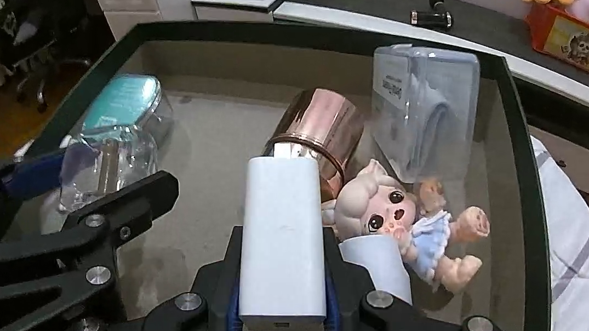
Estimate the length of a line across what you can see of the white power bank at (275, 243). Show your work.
Physical size ~ 2.1 cm
Edge pixels: (242, 243), (322, 243)
Size in the image = 322 - 242 = 80 px
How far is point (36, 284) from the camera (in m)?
0.067
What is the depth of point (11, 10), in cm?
113.5
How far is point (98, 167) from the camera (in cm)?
16.0
